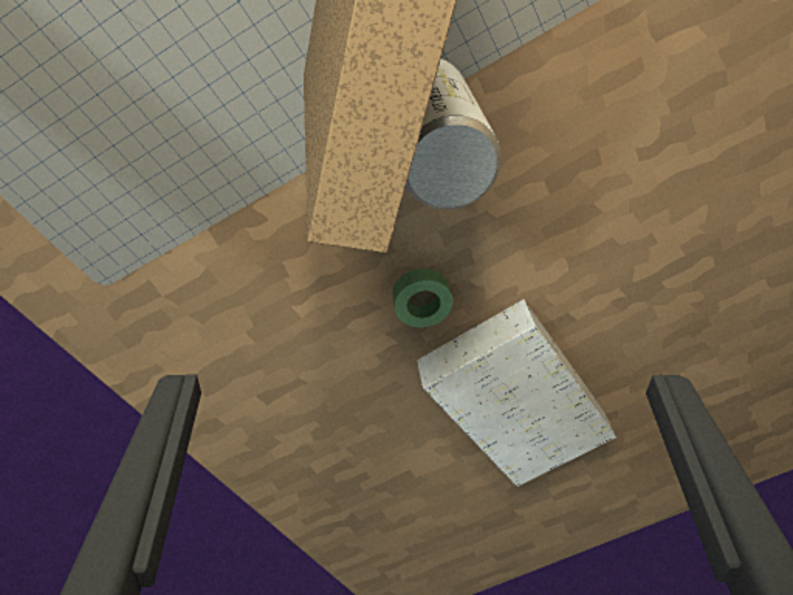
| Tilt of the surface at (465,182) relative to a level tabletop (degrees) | 0° |
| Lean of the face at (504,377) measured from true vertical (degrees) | 90° |
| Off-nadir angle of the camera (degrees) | 38° |
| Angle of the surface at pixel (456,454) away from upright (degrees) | 90° |
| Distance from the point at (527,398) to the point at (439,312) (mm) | 139 millimeters |
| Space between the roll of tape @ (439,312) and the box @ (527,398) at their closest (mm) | 42 millimeters |
